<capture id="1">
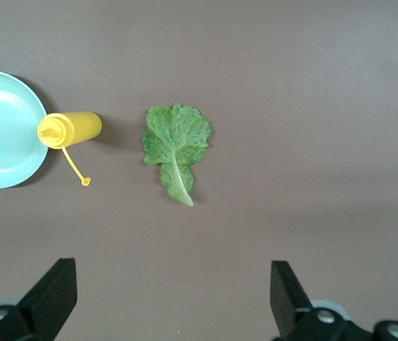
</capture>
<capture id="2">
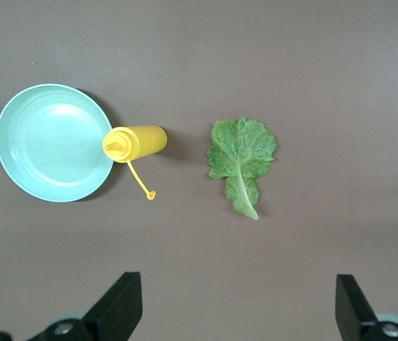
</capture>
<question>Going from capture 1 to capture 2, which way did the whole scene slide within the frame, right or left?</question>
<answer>Right</answer>
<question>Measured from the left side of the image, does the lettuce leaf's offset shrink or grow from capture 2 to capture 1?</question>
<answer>Shrink</answer>
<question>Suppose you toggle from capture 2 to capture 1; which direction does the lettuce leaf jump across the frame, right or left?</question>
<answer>Left</answer>
